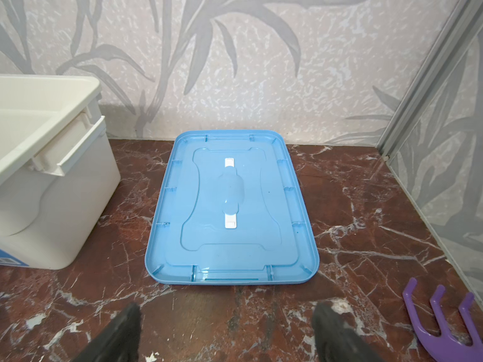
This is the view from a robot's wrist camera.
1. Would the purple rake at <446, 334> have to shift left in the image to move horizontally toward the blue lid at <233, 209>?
Yes.
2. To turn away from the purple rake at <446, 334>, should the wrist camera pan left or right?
Left.
